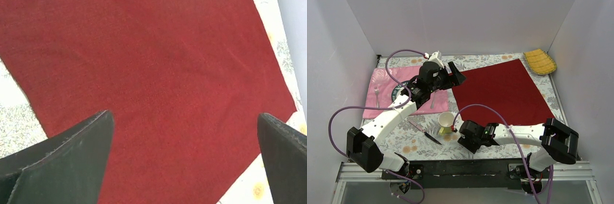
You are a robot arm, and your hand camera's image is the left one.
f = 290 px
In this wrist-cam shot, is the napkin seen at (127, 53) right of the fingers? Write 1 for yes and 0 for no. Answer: 0
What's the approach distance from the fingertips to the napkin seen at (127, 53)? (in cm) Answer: ~22.4 cm
